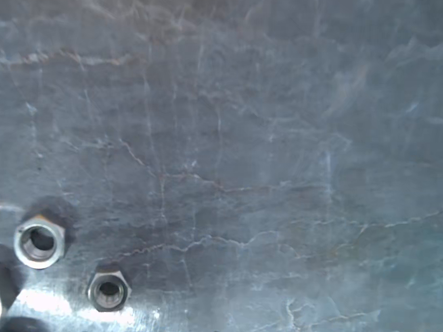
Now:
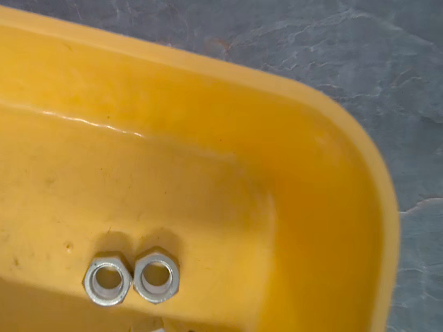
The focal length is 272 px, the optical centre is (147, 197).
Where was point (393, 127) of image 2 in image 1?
out of view
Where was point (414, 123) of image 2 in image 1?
out of view
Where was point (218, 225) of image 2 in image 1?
out of view
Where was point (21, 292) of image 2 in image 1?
out of view
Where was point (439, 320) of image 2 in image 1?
out of view
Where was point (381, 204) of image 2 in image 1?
out of view
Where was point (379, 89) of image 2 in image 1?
out of view
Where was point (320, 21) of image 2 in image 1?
out of view
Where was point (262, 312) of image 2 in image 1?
out of view
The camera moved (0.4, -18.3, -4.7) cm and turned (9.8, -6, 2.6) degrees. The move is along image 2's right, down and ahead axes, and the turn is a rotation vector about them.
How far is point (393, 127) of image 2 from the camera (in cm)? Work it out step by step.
In image 1: out of view, so can't triangulate
Depth by eye ~ 15.4 cm
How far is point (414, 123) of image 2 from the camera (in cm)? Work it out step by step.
In image 1: out of view, so can't triangulate
Depth by eye ~ 15.4 cm
